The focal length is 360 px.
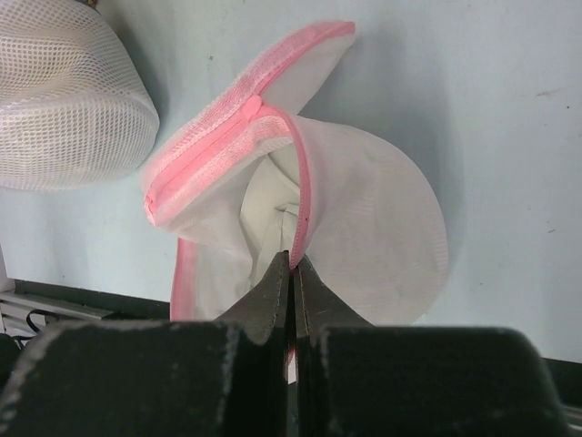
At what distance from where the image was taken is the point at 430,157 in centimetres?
24.1

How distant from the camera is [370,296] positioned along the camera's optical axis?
0.211 metres

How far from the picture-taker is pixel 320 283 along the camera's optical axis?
10.6 centimetres

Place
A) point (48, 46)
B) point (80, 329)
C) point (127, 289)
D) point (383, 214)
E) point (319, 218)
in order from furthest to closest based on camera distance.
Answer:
point (127, 289) → point (48, 46) → point (383, 214) → point (319, 218) → point (80, 329)

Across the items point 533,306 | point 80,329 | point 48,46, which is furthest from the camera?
point 48,46

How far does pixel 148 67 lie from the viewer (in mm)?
373

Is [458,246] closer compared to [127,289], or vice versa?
[458,246]

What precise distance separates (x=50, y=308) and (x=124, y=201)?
0.283m

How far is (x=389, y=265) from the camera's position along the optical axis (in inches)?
8.37

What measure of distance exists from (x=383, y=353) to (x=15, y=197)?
2.439ft

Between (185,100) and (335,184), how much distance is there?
0.255m

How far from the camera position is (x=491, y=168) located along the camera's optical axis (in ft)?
0.732

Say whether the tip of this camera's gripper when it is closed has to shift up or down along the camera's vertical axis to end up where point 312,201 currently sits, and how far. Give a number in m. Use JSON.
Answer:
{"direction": "up", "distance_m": 0.024}

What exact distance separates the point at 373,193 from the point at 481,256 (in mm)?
97

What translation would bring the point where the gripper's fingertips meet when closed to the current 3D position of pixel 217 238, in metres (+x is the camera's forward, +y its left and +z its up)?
(0.089, 0.051, 0.005)

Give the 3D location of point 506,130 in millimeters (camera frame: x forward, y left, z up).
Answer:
(216, -129, 55)

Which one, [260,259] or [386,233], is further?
[260,259]

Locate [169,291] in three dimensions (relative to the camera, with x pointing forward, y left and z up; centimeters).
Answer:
(41.3, 14.6, -8.2)

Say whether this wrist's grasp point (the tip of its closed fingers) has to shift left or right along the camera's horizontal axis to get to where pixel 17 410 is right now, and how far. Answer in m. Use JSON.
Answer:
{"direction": "left", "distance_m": 0.022}

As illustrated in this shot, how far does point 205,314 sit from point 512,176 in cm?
21.2

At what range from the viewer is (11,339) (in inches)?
18.16

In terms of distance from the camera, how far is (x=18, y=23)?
293mm

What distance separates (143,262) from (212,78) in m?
0.235

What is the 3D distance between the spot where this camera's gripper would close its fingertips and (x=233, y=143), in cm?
6.1

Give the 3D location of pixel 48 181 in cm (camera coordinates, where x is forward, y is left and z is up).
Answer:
(33.1, 23.2, 3.7)

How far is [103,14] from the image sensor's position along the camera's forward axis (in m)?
0.399

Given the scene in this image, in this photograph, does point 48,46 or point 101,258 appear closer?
point 48,46
